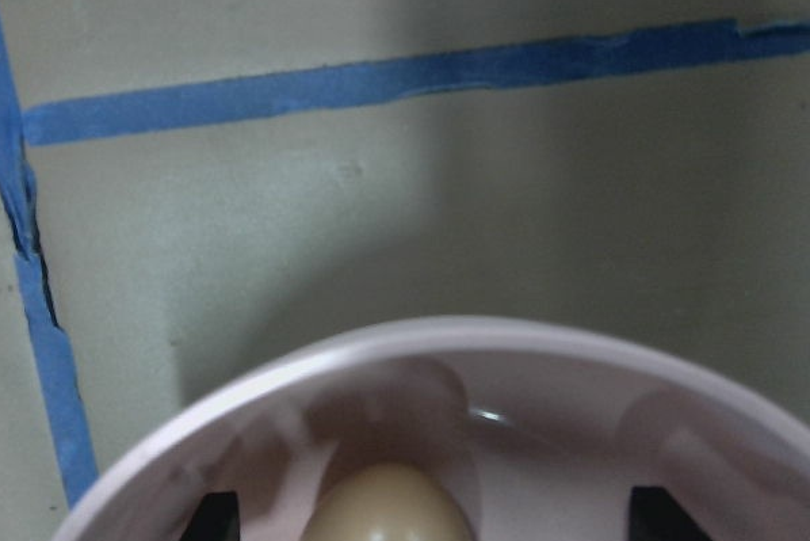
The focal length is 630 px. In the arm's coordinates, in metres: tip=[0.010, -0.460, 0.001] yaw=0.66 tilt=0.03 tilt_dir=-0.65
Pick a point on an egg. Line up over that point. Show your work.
Egg: at (385, 536)
Spot straight below the gripper: (429, 507)
Gap right in the picture ≈ -0.011 m
Gap up in the picture ≈ 0.007 m (measured in the arm's xy plane; from this camera angle, the point appears below the landing spot)
Picture right, in the arm's axes = (cos(yaw), sin(yaw)) = (cos(0.66), sin(0.66)) = (0.790, 0.613)
Picture up, in the arm's axes = (-sin(yaw), cos(yaw)) = (-0.613, 0.790)
Move = gap right × picture right + gap up × picture up = -0.011 × (0.790, 0.613) + 0.007 × (-0.613, 0.790) = (-0.013, -0.001) m
Goal = tip + move = (0.010, -0.460) + (-0.013, -0.001) = (-0.003, -0.461) m
Length of the move = √((-0.013)² + (-0.001)²) = 0.013 m
Lined up before the move (within 0.02 m)? 0.013 < 0.02, so yes
